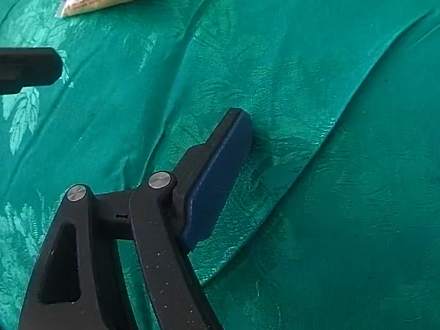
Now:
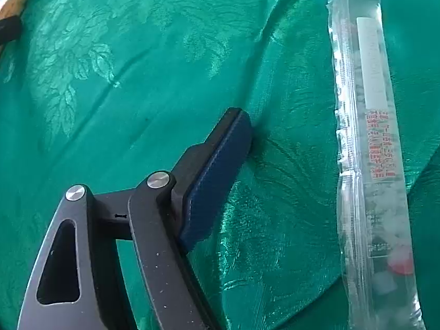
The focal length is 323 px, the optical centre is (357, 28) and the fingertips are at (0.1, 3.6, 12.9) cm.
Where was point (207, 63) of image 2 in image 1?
[139, 60]
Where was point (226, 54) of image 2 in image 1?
[154, 51]
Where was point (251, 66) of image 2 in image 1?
[174, 61]
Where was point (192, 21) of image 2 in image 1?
[131, 24]
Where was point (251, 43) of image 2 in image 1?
[175, 41]
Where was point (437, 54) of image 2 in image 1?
[339, 42]
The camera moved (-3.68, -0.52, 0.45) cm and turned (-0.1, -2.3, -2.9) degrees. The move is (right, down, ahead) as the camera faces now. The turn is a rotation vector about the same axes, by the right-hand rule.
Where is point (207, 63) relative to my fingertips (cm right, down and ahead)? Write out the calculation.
Match in image 1: (139, 60)
Lens distortion: too large to triangulate
Depth ≈ 13.5 cm
Right of the camera ≈ -6.8 cm
Down from the camera ≈ 1.6 cm
Offset = (right, down, depth) - fingertips = (-6.8, 1.6, 13.5) - (0.1, 3.6, 12.9) = (-6.9, -2.0, 0.6) cm
Between the fingers? no
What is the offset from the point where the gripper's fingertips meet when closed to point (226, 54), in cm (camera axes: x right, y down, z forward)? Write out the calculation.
Match in image 1: (154, 51)
Lens distortion: too large to triangulate
Depth ≈ 13.8 cm
Right of the camera ≈ -6.0 cm
Down from the camera ≈ 1.2 cm
Offset = (right, down, depth) - fingertips = (-6.0, 1.2, 13.8) - (0.1, 3.6, 12.9) = (-6.1, -2.4, 0.9) cm
Between the fingers? no
